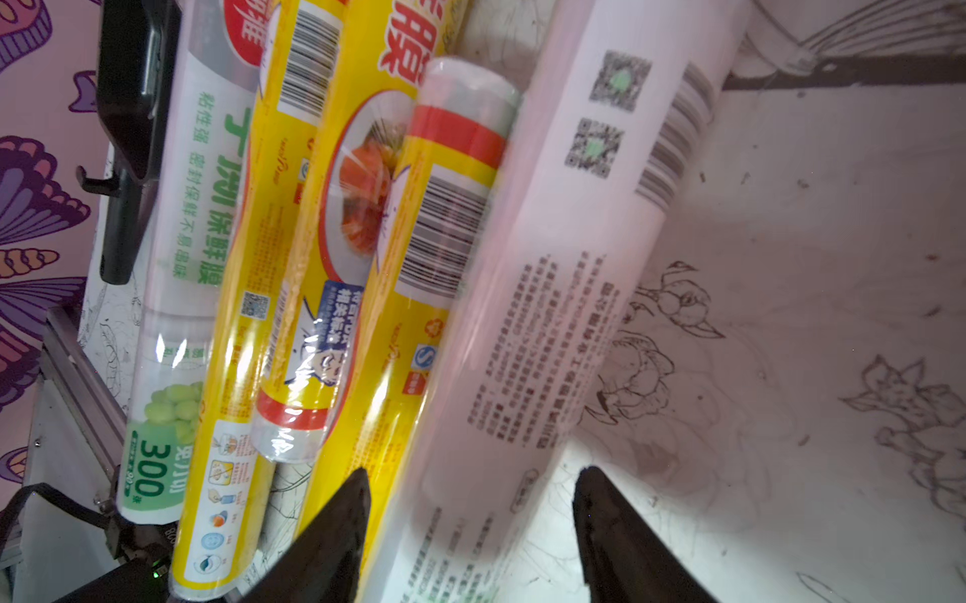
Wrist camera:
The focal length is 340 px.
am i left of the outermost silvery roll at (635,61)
yep
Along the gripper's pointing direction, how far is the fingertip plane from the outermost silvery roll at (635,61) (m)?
0.023
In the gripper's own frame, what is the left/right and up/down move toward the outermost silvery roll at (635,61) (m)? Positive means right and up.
0.034, 0.097
